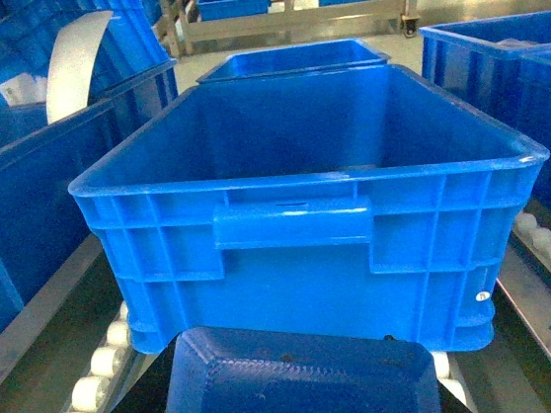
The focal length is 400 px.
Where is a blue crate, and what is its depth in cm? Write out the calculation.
Position in the image: (304, 238)
Edge pixels: (75, 199), (529, 195)
Size in the image = sqrt((529 - 75)**2 + (199 - 195)**2) = 454 px
Actual size ~ 30.1 cm
Depth = focal length * actual size / size in the image = 400 * 30.1 / 454 = 26.5 cm
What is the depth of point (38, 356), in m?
0.37
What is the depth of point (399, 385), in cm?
6.3
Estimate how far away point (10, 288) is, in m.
0.41
